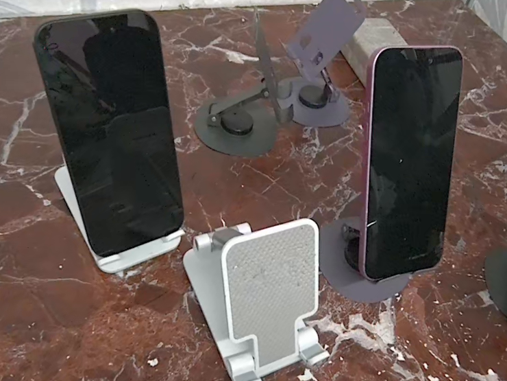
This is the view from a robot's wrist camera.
Q: Can you estimate how wide the dark phone at (99,52) actually is (mm)?
A: 70 mm.
Q: Of the two, the dark phone at (99,52) and the dark grey round-based stand at (341,272), which one is farther back?
A: The dark grey round-based stand.
Q: Say the depth of the white stand at (250,270). Give it in mm.
A: 274 mm.
Q: How far would I have to move to get from the dark phone at (99,52) to the dark grey round-based stand at (341,272) in a straight line (mm)?
A: 231 mm.
Q: I'd like the real length of the dark phone at (99,52), please. Give it in mm.
A: 143 mm.
